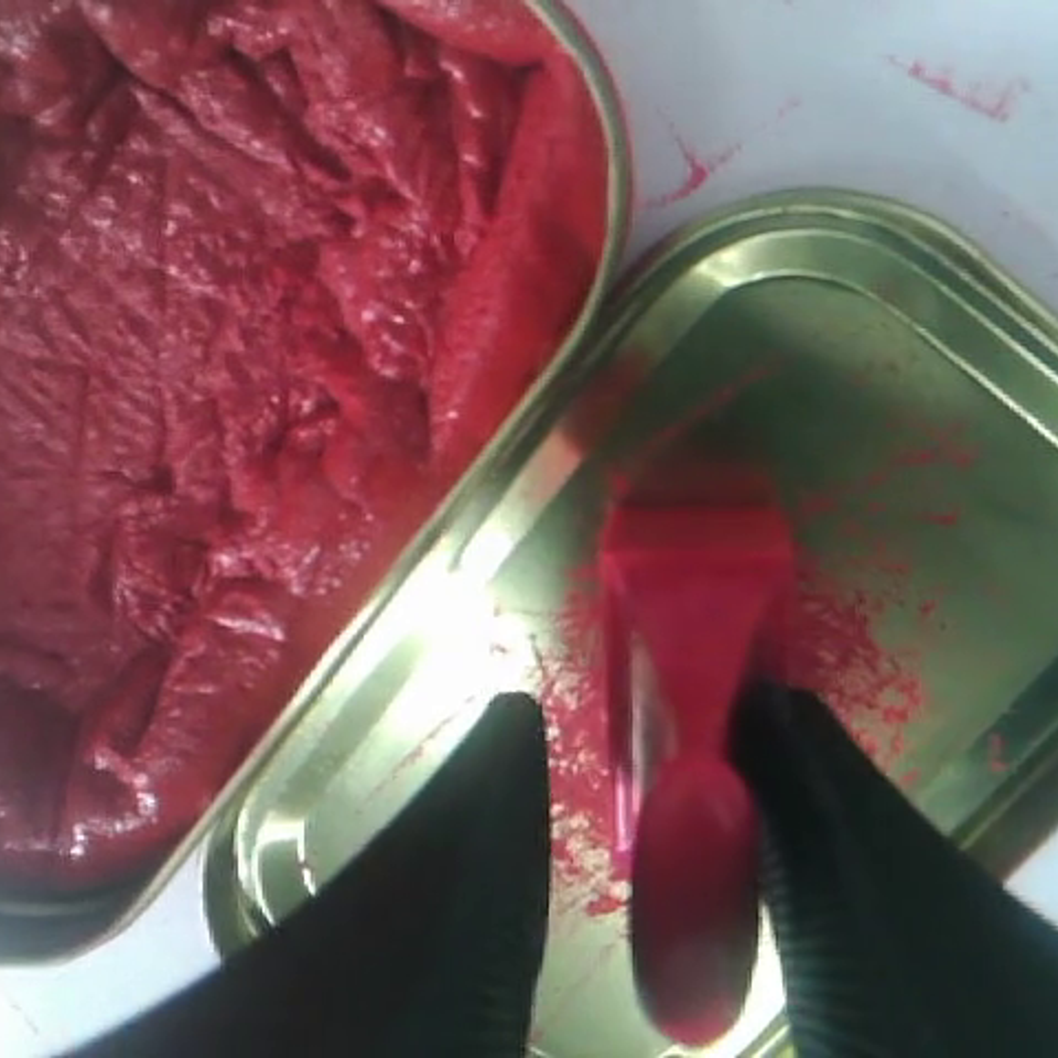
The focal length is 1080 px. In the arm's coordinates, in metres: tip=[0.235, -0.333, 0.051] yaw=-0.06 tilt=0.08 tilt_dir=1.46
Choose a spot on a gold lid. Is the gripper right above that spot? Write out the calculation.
Gold lid: at (1037, 508)
Going straight down, the gripper lands at: (651, 769)
Error right in the picture ≈ 0.049 m
Error up in the picture ≈ 0.023 m
Picture right, in the arm's axes = (cos(yaw), sin(yaw)) = (cos(-0.06), sin(-0.06)) = (0.998, -0.060)
Picture up, in the arm's axes = (-sin(yaw), cos(yaw)) = (0.060, 0.998)
Move = error right * picture right + error up * picture up = 0.049 * (0.998, -0.060) + 0.023 * (0.060, 0.998) = (0.050, 0.020) m
Goal = tip + move = (0.235, -0.333) + (0.050, 0.020) = (0.285, -0.313) m
Distance to move = sqrt(0.050^2 + 0.020^2) = 0.054 m
Lined up (within 0.02 m)? 0.054 >= 0.02, so no
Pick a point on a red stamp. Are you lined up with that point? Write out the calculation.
Red stamp: at (688, 640)
Going straight down, the gripper lands at: (651, 769)
Error right in the picture ≈ 0.004 m
Error up in the picture ≈ 0.018 m
Picture right, in the arm's axes = (cos(yaw), sin(yaw)) = (cos(-0.06), sin(-0.06)) = (0.998, -0.060)
Picture up, in the arm's axes = (-sin(yaw), cos(yaw)) = (0.060, 0.998)
Move = error right * picture right + error up * picture up = 0.004 * (0.998, -0.060) + 0.018 * (0.060, 0.998) = (0.005, 0.018) m
Goal = tip + move = (0.235, -0.333) + (0.005, 0.018) = (0.240, -0.315) m
Distance to move = sqrt(0.005^2 + 0.018^2) = 0.019 m
Lined up (within 0.02 m)? 0.019 < 0.02, so yes
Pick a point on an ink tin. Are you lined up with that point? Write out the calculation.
Ink tin: at (607, 179)
Going straight down, the gripper lands at: (651, 769)
Error right in the picture ≈ -0.005 m
Error up in the picture ≈ 0.062 m
Picture right, in the arm's axes = (cos(yaw), sin(yaw)) = (cos(-0.06), sin(-0.06)) = (0.998, -0.060)
Picture up, in the arm's axes = (-sin(yaw), cos(yaw)) = (0.060, 0.998)
Move = error right * picture right + error up * picture up = -0.005 * (0.998, -0.060) + 0.062 * (0.060, 0.998) = (-0.001, 0.062) m
Goal = tip + move = (0.235, -0.333) + (-0.001, 0.062) = (0.234, -0.271) m
Distance to move = sqrt((-0.001)^2 + 0.062^2) = 0.062 m
Lined up (within 0.02 m)? 0.062 >= 0.02, so no
